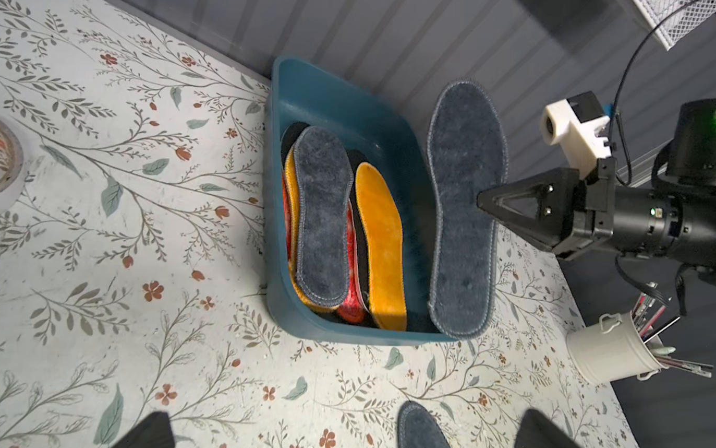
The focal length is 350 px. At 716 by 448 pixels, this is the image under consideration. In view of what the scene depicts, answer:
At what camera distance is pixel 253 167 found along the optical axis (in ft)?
1.368

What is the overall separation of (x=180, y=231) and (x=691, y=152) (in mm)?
439

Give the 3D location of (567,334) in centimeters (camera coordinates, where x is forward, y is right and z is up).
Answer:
(68.6, 39.9, -19.8)

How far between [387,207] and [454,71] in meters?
0.252

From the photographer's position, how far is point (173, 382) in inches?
10.28

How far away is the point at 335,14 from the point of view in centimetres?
49.5

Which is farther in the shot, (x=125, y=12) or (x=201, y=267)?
(x=125, y=12)

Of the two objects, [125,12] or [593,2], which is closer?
[125,12]

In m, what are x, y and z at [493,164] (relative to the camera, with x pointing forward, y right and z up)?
(0.369, 0.138, 0.057)

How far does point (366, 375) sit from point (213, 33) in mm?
476

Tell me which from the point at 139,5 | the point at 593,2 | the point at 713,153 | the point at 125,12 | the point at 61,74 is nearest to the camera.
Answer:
the point at 713,153

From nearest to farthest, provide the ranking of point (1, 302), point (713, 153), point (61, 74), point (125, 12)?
point (1, 302) < point (713, 153) < point (61, 74) < point (125, 12)

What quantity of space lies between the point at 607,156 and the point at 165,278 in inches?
15.38

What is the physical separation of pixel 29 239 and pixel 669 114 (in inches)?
37.36

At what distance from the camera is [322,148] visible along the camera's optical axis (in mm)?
449

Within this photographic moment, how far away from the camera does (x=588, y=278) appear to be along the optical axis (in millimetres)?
798

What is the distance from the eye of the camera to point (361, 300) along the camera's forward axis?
386 millimetres

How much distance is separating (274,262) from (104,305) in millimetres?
132

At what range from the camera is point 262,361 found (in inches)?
12.21

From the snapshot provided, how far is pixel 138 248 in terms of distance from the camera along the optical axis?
0.293 metres

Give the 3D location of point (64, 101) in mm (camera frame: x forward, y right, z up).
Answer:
(317, -275, 107)

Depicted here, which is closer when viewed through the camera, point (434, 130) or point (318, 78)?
point (434, 130)

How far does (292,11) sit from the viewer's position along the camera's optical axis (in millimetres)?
488
